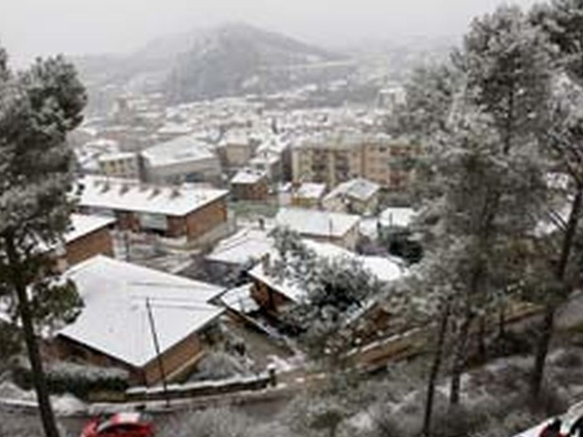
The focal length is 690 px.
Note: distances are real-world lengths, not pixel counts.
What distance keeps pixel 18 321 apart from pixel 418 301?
7.20 m

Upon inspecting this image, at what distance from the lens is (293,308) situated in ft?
49.7

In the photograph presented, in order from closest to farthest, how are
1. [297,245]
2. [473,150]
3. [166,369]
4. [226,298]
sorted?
[473,150]
[297,245]
[166,369]
[226,298]

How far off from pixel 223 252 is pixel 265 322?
9446 millimetres

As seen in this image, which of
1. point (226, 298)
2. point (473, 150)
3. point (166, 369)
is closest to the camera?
point (473, 150)

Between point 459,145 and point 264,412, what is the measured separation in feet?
34.9

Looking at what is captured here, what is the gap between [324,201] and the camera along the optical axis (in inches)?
2138

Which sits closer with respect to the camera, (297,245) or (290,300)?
(297,245)

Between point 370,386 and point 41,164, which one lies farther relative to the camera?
point 370,386

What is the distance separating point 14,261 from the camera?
11.5m

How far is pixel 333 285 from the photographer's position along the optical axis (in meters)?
13.3

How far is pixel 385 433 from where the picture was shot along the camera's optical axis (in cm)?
1457

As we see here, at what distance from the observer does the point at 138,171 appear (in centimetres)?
7494

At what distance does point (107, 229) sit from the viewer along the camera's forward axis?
3199 centimetres

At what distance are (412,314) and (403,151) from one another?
3777mm

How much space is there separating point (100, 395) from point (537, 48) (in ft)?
49.0

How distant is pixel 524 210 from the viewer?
11836 mm

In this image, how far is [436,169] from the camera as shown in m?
11.3

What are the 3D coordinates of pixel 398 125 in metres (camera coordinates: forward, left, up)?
(13.47, -2.09, 1.82)

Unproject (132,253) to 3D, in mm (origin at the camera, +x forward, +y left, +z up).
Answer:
(38034, 8803, -1937)

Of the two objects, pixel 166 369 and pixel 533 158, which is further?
pixel 166 369

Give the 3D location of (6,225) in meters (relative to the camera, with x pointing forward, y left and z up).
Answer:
(10.43, 4.32, -0.11)

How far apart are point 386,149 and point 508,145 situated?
49235mm
